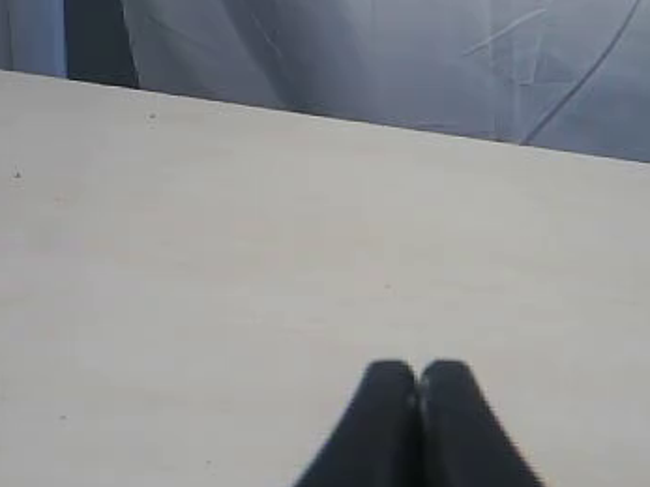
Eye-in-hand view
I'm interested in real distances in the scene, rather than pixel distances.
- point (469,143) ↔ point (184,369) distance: 32 centimeters.
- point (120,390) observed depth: 40 centimeters.
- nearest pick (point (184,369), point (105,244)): Point (184,369).
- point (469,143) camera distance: 67 centimeters.
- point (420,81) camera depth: 77 centimeters.
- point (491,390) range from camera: 43 centimeters.
